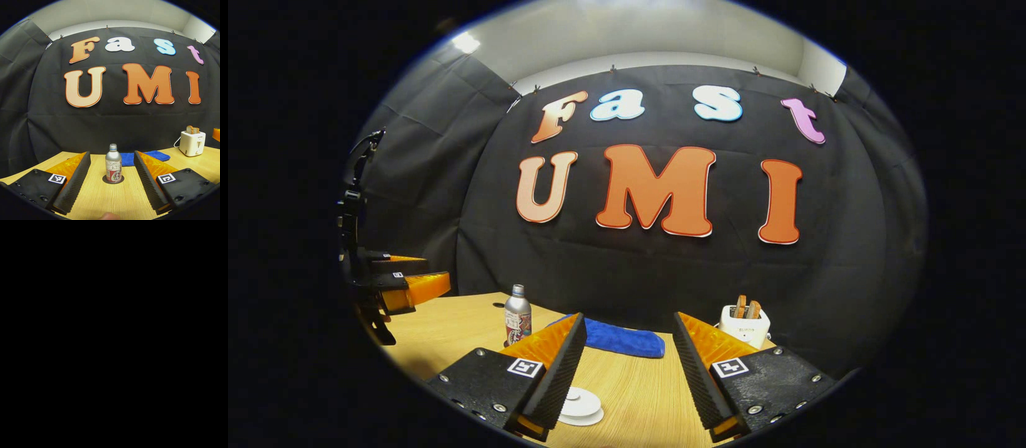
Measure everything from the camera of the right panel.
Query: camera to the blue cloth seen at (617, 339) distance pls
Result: 53.1 cm
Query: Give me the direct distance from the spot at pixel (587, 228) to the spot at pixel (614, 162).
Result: 29.1 cm
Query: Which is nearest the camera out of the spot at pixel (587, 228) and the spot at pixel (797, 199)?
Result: the spot at pixel (797, 199)
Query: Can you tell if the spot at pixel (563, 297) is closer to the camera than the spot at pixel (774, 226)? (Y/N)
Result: N
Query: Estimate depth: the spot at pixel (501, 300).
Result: 69.8 cm
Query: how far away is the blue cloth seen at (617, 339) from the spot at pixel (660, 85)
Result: 120.1 cm
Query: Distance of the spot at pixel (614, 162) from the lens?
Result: 69.2 cm
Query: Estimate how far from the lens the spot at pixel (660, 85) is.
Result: 71.5 cm
